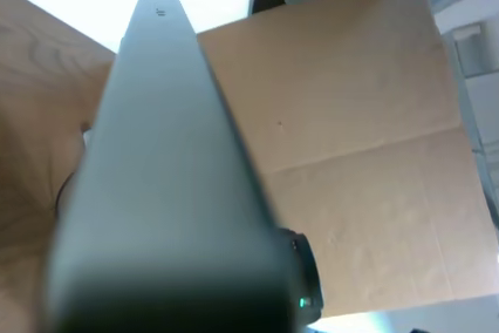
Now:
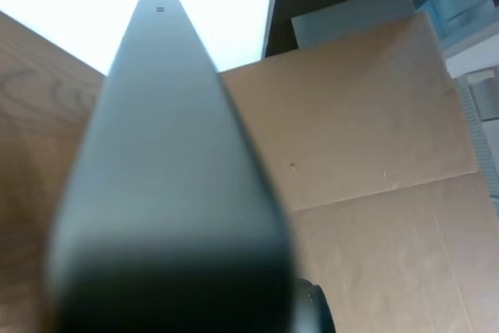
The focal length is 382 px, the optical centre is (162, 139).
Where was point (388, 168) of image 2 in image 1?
[373, 124]
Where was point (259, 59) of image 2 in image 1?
[246, 15]
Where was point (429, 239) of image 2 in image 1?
[411, 193]
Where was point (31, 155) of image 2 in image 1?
[8, 118]
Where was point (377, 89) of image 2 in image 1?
[365, 45]
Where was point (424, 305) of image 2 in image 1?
[404, 255]
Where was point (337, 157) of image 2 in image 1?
[324, 115]
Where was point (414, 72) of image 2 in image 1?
[402, 26]
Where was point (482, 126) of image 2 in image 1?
[465, 82]
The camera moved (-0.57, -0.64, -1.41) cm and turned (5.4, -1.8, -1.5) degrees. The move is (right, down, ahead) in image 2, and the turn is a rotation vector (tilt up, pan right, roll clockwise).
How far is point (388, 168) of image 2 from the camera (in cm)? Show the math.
Match in image 1: (373, 124)
Lens distortion: small
Corrected for the turn = (373, 124) rotated by (-5.4, 1.8, 1.5) degrees = (389, 166)
Shift in y = 166 − 168 = -2 px, too small to triangulate
Depth ≈ 93.7 cm
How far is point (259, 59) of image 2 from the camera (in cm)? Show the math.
Match in image 1: (246, 15)
Lens distortion: small
Corrected for the turn = (246, 15) rotated by (-5.4, 1.8, 1.5) degrees = (259, 55)
Shift in y = 55 − 59 = -4 px, too small to triangulate
Depth ≈ 103.3 cm
